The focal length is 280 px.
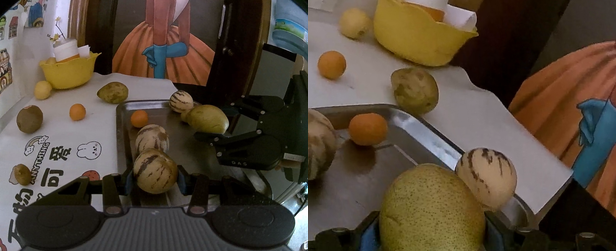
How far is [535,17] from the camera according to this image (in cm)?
72.2

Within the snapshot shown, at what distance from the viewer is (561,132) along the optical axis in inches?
28.16

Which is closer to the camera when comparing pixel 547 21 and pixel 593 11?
pixel 593 11

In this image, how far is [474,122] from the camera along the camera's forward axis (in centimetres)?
42.3

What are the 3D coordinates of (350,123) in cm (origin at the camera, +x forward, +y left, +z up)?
(23.2, 9.5, 0.3)

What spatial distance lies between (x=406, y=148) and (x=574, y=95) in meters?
0.546

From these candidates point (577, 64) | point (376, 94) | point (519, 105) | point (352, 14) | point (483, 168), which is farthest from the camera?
point (519, 105)

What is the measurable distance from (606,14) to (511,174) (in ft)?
1.977

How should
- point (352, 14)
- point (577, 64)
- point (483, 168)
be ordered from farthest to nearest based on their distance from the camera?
point (577, 64) > point (352, 14) > point (483, 168)

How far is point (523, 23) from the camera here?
74.1 centimetres

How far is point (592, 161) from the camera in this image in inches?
26.43

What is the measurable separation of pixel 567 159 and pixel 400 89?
53.6 centimetres

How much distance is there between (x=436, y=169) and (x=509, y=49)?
694 millimetres

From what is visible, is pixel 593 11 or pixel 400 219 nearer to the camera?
pixel 400 219

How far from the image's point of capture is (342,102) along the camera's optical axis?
0.939 ft

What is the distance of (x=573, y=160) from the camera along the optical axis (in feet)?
2.302

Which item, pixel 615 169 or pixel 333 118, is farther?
pixel 615 169

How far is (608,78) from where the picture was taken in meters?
0.635

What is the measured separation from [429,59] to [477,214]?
404mm

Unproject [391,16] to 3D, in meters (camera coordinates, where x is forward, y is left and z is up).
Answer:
(0.445, 0.113, 0.183)

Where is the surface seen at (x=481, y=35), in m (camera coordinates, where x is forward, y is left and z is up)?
(0.652, -0.048, 0.212)

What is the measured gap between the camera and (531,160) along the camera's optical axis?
1.347 ft

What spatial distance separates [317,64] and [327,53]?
18 mm
